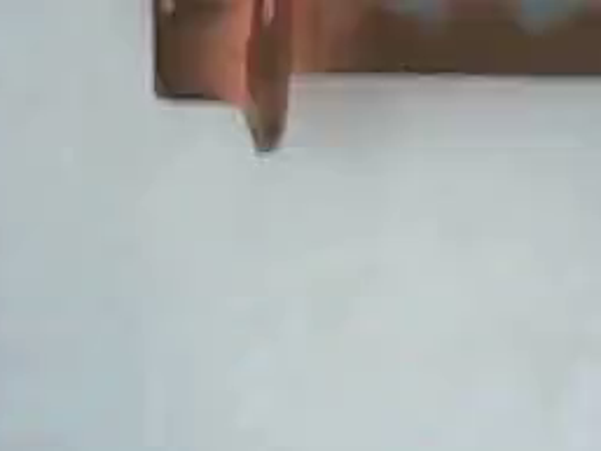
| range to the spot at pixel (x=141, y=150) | 21.2 centimetres |
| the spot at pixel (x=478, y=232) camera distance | 21.0 centimetres |
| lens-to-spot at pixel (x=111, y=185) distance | 20.9 centimetres |
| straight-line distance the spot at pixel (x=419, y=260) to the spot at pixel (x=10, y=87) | 9.0 centimetres |
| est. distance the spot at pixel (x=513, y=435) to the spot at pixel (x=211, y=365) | 5.7 centimetres |
